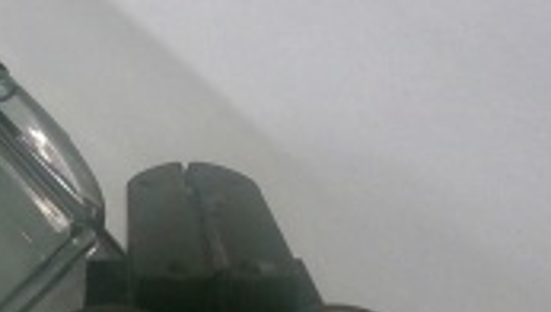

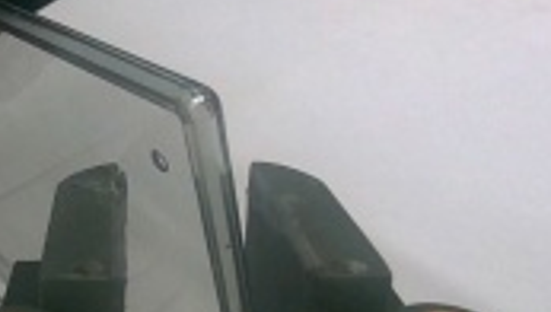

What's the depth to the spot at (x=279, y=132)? 13.4 inches
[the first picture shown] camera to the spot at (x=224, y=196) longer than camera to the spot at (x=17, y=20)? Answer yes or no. No
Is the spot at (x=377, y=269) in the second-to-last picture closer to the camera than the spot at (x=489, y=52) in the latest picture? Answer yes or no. Yes
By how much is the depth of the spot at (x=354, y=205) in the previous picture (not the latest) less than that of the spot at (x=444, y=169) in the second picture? 6.8 inches
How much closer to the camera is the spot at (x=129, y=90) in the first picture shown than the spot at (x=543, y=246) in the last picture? 4.7 inches
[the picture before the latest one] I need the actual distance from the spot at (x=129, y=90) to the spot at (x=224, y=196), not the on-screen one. 2.3 inches
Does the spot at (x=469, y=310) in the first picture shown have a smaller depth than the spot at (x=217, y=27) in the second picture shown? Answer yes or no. Yes
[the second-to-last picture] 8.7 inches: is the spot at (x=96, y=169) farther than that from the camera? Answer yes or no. No
